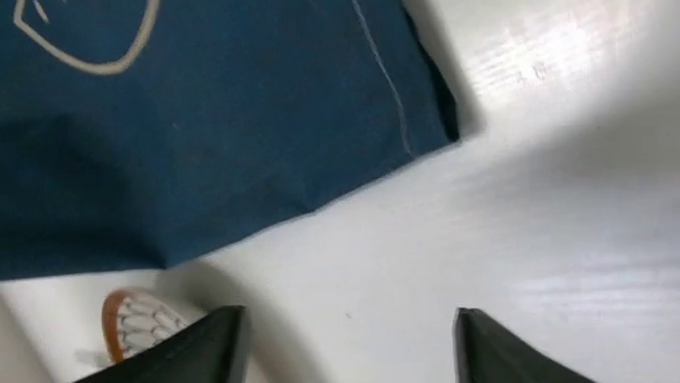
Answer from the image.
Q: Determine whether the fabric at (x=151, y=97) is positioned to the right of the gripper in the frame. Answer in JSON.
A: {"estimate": false}
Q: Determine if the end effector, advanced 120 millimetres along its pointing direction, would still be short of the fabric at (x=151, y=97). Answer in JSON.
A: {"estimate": true}
